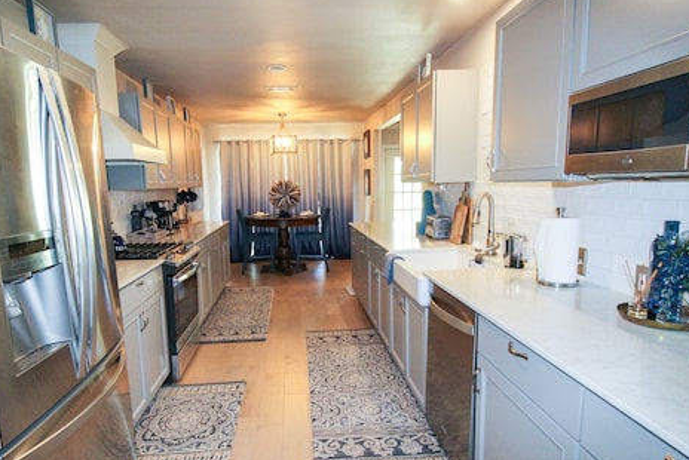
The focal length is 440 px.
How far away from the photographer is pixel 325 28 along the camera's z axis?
311 cm

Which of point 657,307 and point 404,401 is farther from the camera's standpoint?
point 404,401

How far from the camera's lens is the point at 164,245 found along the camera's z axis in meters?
3.39

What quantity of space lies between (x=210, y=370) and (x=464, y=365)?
6.88ft

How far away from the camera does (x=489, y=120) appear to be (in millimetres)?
3024

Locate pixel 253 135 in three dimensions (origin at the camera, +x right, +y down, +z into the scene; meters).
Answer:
(-1.61, -1.62, 7.69)

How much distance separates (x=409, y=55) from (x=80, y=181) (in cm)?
313

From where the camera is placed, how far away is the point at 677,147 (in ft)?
3.73

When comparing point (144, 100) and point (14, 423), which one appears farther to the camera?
point (144, 100)

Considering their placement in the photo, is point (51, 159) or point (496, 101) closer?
point (51, 159)

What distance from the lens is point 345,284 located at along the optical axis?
19.4ft

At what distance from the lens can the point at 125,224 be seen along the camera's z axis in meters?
4.14

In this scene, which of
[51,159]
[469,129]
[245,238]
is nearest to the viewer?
[51,159]

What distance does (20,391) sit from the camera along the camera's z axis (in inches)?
43.3

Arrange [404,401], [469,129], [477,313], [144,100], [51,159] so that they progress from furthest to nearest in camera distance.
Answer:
[144,100], [469,129], [404,401], [477,313], [51,159]

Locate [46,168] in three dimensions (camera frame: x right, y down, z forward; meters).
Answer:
(-0.88, -0.18, 1.26)

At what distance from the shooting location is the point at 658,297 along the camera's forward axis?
1.42m

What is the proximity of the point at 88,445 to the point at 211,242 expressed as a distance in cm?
331

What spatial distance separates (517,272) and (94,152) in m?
2.05

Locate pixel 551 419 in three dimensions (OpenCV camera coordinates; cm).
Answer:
(56, 52, 120)

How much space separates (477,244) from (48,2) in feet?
9.98

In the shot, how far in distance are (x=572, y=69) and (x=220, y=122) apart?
6568 mm

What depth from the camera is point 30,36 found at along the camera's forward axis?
2.10 metres
